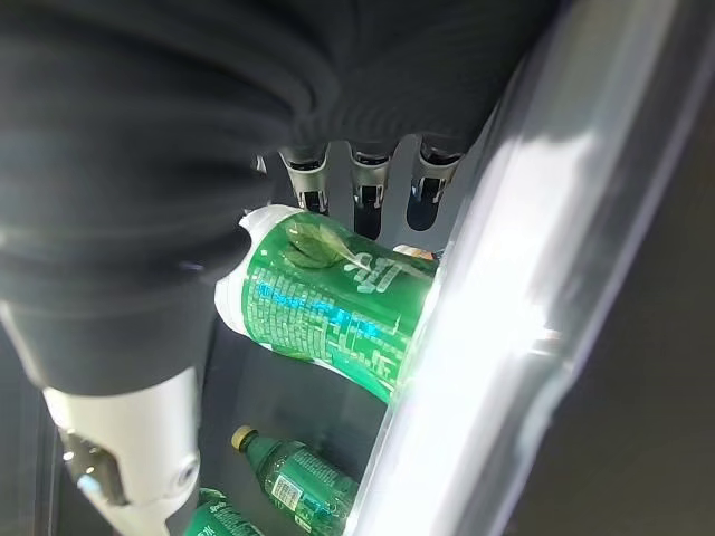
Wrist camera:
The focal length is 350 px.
Say the depth of the surface at x=648, y=383. [inches] Number only.
Answer: 3.6
Say the depth of the surface at x=545, y=292. [inches] Number only.
Answer: 3.1
Say the depth of the surface at x=604, y=61. [inches] Number only.
Answer: 2.5
Say the depth of the surface at x=674, y=164. [inches] Number only.
Answer: 2.9
Say the depth of the surface at x=341, y=490. [inches] Number only.
Answer: 12.7
Say the depth of the surface at x=573, y=92. [inches] Number only.
Answer: 2.7
